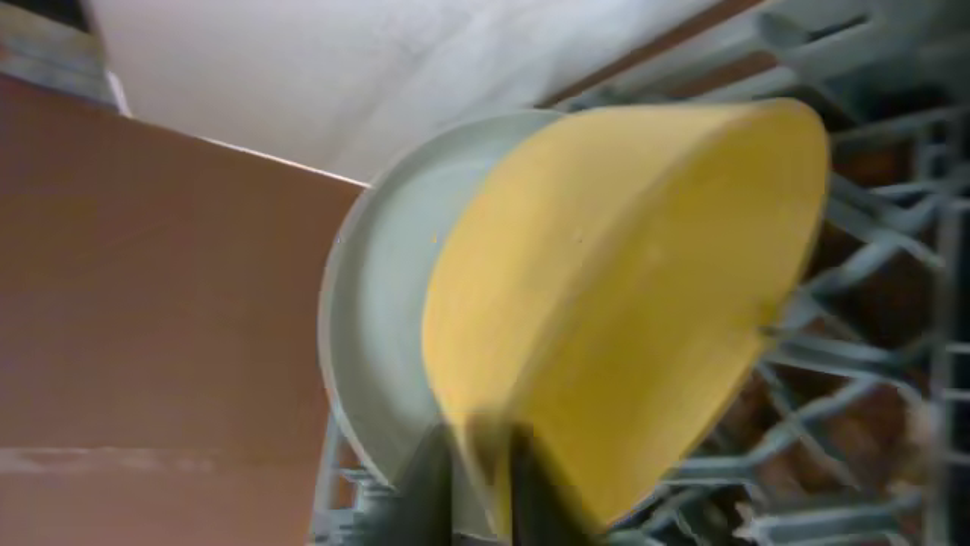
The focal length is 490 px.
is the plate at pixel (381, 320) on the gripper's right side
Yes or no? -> No
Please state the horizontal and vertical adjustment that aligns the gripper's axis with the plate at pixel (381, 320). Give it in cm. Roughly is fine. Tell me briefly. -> Shift 4 centimetres left and 4 centimetres down.
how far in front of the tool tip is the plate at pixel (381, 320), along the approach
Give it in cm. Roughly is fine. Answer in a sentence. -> Moving straight along its axis, the tool tip reaches the level of the plate at pixel (381, 320) after 11 centimetres.
